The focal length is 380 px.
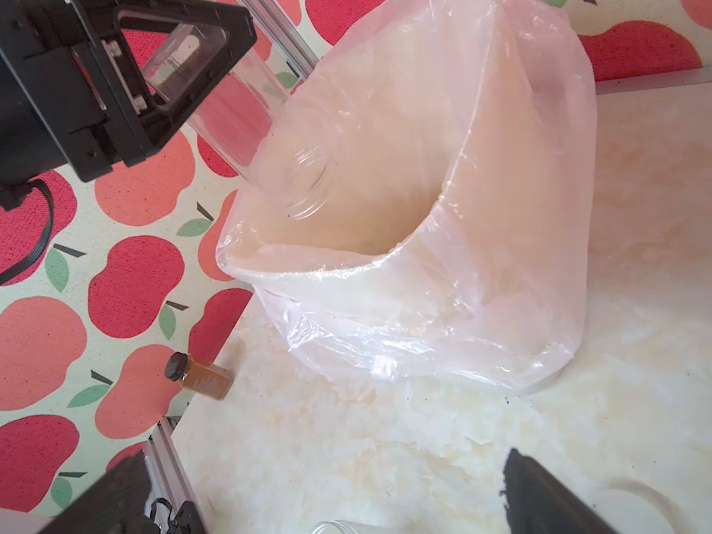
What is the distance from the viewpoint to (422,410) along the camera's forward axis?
0.43 metres

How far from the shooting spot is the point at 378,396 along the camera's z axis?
18.43 inches

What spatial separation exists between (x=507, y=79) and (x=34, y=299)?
709 mm

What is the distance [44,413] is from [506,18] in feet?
2.69

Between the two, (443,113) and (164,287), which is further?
(164,287)

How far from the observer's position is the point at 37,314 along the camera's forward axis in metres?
0.57

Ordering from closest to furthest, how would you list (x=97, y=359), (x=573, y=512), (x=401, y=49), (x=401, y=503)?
(x=573, y=512) → (x=401, y=49) → (x=401, y=503) → (x=97, y=359)

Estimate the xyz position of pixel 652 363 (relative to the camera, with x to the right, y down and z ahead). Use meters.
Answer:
(0.237, 0.073, 0.330)

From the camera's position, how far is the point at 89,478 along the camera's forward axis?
0.68m

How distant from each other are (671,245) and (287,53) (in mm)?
667

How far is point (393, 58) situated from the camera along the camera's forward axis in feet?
0.99

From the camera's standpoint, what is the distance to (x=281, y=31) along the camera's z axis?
2.301ft

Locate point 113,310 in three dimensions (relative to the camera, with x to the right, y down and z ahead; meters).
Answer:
(-0.437, 0.072, 0.641)

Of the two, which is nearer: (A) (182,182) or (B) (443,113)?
(B) (443,113)

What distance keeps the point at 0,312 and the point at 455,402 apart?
672mm

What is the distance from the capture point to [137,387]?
2.295 feet

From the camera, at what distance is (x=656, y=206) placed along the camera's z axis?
1.258ft

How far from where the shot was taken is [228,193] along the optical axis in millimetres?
732

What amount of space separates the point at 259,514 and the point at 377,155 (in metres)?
0.45

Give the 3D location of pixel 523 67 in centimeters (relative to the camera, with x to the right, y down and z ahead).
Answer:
(9.5, -10.6, 22.5)

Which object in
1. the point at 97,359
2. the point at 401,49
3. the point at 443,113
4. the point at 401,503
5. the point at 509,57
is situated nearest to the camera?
the point at 509,57

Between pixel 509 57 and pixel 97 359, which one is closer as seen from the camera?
pixel 509 57

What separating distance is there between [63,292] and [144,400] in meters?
0.25
